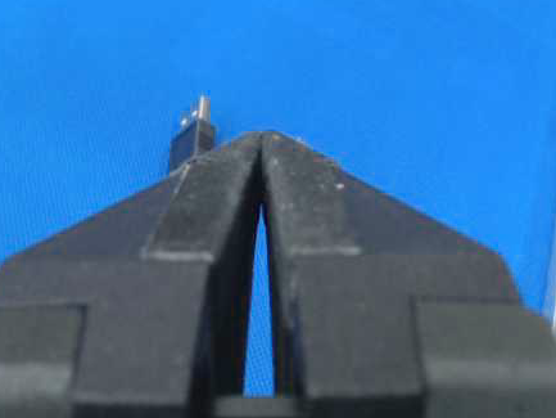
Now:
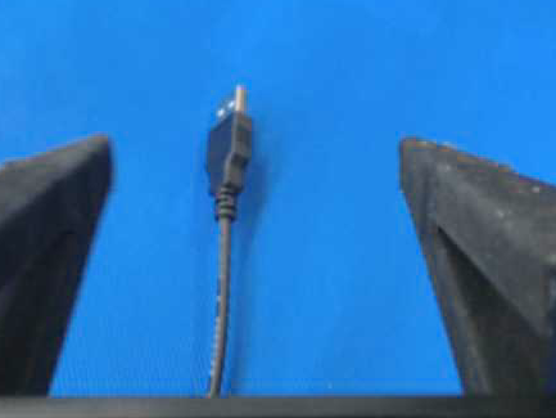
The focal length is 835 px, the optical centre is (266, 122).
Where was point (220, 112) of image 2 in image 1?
[183, 121]
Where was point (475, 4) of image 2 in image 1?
[431, 31]
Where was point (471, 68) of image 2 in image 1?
[427, 90]
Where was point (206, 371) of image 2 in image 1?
hidden
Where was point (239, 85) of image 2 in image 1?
[202, 96]
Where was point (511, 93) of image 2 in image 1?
[465, 114]
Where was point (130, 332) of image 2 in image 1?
hidden
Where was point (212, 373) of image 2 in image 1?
hidden
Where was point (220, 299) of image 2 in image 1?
hidden
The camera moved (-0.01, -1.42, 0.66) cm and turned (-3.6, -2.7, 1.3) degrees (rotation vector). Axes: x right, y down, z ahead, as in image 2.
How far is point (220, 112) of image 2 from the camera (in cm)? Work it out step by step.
Match in image 1: (183, 121)
Lens distortion: small
With the camera's turn undone = (183, 121) rotated by (3.6, 2.7, -1.3) degrees = (222, 70)
Shift in y = 70 − 112 = -42 px
Pixels from centre = 70 − 122 = -52 px
Depth = (focal length × move down − pixels from centre × move ahead) / shift = (835 × (-1.42) − (-52) × 0.66) / (-42) = (-1185.7 − (-34.32)) / (-42) = -1151.38 / (-42) = 27.4 cm
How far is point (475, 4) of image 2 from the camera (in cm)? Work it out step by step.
Match in image 1: (431, 31)
Lens distortion: small
With the camera's turn undone = (431, 31) rotated by (3.6, 2.7, -1.3) degrees = (471, -28)
Shift in y = -28 − 4 = -32 px
Pixels from centre = -28 − 122 = -150 px
Depth = (focal length × move down − pixels from centre × move ahead) / shift = (835 × (-1.42) − (-150) × 0.66) / (-32) = (-1185.7 − (-99)) / (-32) = -1086.7 / (-32) = 34.0 cm
